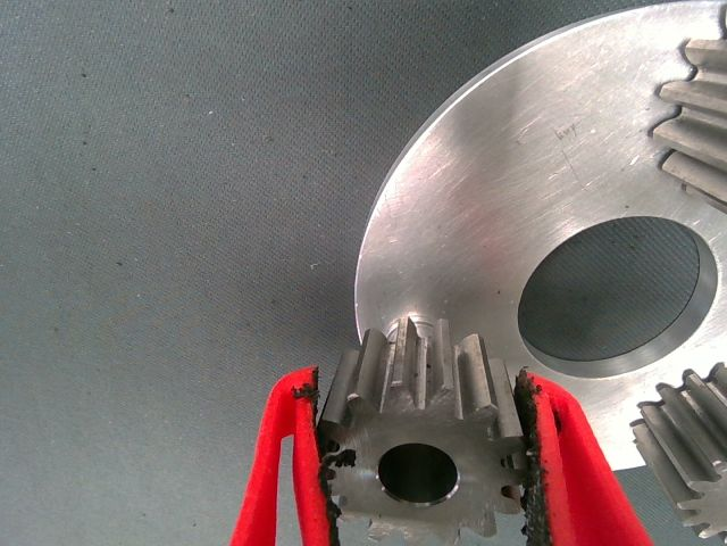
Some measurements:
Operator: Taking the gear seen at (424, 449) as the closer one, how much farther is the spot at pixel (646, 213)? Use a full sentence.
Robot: The range offset of the spot at pixel (646, 213) beyond the gear seen at (424, 449) is 0.021 metres.
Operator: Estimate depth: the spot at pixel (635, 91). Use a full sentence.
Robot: The distance from the camera to the spot at pixel (635, 91) comes out to 0.092 metres.
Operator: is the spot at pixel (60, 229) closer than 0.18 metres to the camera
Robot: Yes.
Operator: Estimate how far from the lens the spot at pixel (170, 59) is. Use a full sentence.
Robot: The spot at pixel (170, 59) is at a depth of 0.098 metres.
